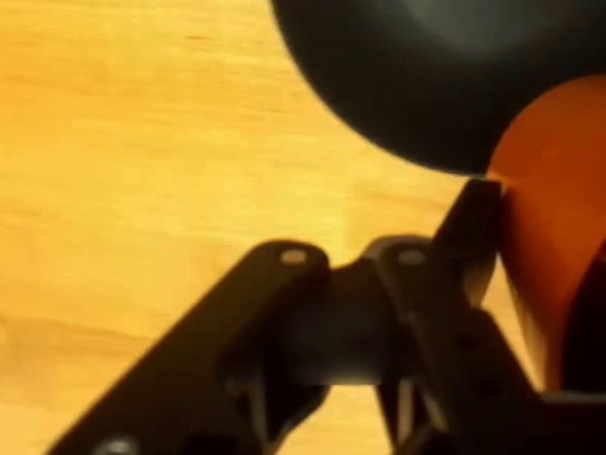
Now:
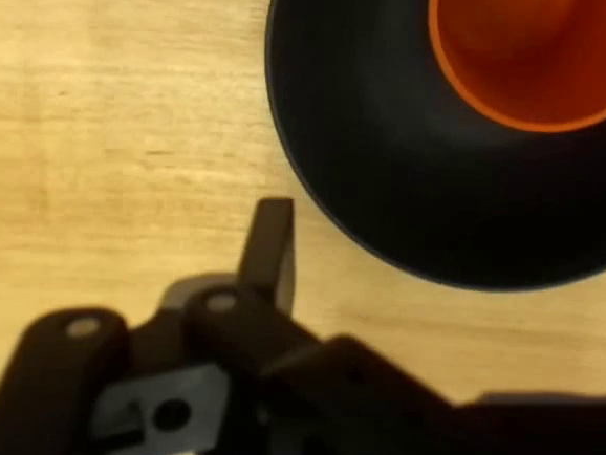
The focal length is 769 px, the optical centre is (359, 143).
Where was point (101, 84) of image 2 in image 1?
out of view
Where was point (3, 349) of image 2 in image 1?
[77, 199]
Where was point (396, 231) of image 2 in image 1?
[385, 115]
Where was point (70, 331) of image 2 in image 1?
on the gripper
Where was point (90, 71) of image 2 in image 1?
out of view
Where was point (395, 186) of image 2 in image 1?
[394, 75]
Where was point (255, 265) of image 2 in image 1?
on the gripper
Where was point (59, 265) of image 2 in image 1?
[118, 132]
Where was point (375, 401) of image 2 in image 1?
on the gripper
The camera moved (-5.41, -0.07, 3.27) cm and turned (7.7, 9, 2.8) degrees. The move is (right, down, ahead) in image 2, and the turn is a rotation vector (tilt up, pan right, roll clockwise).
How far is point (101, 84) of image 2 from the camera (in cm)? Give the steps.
In image 1: out of view, so can't triangulate
Depth ≈ 33.4 cm
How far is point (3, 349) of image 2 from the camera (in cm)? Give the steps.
In image 1: (77, 199)
Lens distortion: small
Without the rotation = (77, 199) rotated by (-7.7, -9, -2.8) degrees = (-72, 331)
Shift in x = -72 − 3 = -75 px
Pixels from centre = -72 − 359 = -431 px
Depth = (focal length × move right − pixels from centre × move ahead) ÷ shift = (769 × (-5.41) − (-431) × 3.27) ÷ (-75) = (-4160.29 − (-1409.37)) ÷ (-75) = -2750.92 ÷ (-75) = 36.7 cm
